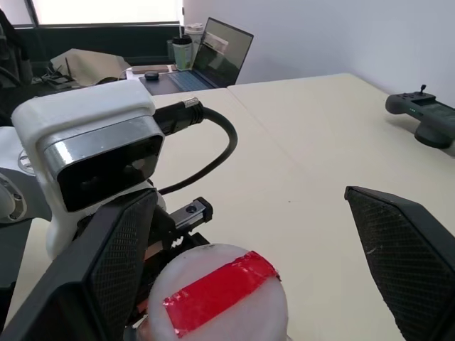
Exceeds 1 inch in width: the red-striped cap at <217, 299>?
No
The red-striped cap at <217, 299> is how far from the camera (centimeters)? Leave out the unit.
8.8
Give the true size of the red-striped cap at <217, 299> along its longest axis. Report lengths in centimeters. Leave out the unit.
3.7
